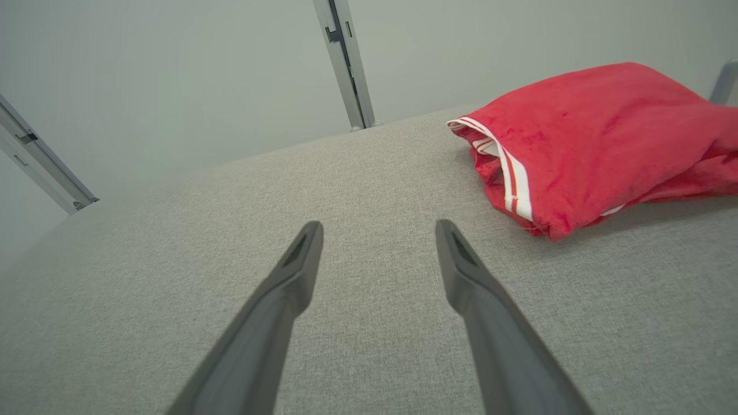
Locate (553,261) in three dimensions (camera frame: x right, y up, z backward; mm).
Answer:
(136, -42, -203)

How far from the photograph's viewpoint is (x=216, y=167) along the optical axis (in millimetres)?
515

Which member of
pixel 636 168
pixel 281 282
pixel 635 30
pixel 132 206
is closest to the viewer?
pixel 281 282

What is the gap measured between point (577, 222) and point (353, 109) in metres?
0.74

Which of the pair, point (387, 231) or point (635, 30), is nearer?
point (387, 231)

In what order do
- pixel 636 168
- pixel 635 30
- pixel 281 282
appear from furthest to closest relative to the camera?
pixel 635 30
pixel 636 168
pixel 281 282

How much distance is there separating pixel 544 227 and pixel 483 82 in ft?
2.34

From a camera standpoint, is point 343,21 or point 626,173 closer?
point 626,173

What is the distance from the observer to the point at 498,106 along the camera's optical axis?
11.44 inches

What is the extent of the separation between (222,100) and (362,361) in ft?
2.82

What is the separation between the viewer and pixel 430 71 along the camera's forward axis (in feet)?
2.51

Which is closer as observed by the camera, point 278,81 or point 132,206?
point 132,206

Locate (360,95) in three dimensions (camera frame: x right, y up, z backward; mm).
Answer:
(-17, 314, -811)

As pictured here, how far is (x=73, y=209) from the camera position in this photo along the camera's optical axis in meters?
0.90

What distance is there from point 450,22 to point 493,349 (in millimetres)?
819

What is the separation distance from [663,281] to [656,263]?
1.5 cm

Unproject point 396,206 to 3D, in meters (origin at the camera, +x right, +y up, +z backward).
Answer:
(0.030, -0.002, -0.285)

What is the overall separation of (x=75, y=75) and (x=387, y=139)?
961 mm

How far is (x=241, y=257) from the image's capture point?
0.28 meters

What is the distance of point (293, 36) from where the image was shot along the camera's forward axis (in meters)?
0.72

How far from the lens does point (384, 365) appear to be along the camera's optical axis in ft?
0.60

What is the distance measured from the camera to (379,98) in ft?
2.67

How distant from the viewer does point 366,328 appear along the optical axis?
20.1 centimetres
